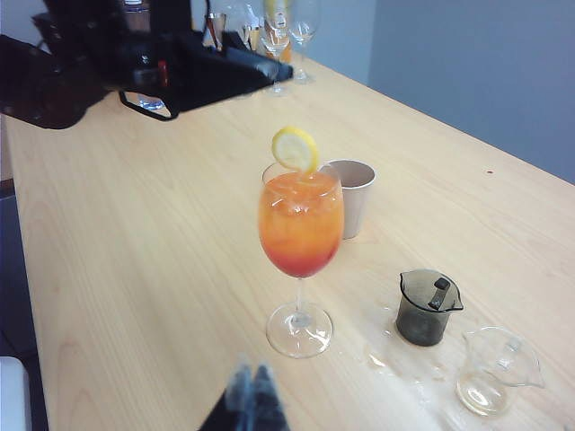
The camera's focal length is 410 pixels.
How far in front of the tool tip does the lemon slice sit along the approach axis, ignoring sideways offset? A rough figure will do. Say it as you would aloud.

twenty-seven centimetres

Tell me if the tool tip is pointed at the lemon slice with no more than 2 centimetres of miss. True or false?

false

